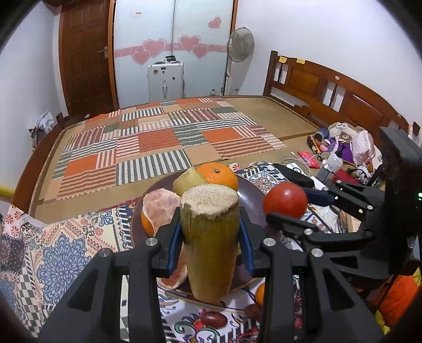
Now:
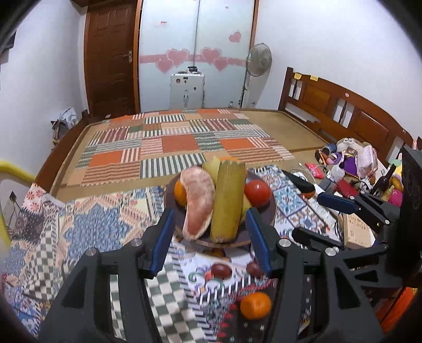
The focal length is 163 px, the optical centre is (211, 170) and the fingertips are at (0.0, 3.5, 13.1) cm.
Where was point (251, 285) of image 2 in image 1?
[252, 329]
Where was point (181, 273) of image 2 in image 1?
[165, 324]
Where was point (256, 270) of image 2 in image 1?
[258, 314]
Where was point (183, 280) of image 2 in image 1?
[168, 331]
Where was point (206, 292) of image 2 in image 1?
[199, 342]
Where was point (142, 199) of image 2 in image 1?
[108, 225]
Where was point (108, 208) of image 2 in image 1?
[73, 239]
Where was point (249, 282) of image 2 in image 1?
[249, 327]
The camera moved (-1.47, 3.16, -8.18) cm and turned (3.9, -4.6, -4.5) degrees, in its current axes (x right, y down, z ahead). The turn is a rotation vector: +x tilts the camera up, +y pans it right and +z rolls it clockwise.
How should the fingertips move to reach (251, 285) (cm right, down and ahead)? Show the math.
Same point in image 1: (252, 329)
Lens distortion: too large to triangulate
Depth by eye ≈ 17.5 cm
Right of the camera ≈ 5.4 cm
Down from the camera ≈ 15.6 cm
Offset = (right, down, depth) − fingertips = (5.4, 15.6, 17.5) − (0.0, 3.5, 13.1) = (5.4, 12.1, 4.4) cm
If I closed now, would that point be between the fingertips? no
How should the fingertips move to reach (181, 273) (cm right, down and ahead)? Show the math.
Same point in image 1: (165, 324)
Lens distortion: too large to triangulate
Depth by eye ≈ 18.6 cm
Right of the camera ≈ -4.0 cm
Down from the camera ≈ 14.0 cm
Offset = (right, down, depth) − fingertips = (-4.0, 14.0, 18.6) − (0.0, 3.5, 13.1) = (-4.0, 10.5, 5.5) cm
If I closed now, would that point be between the fingertips? no
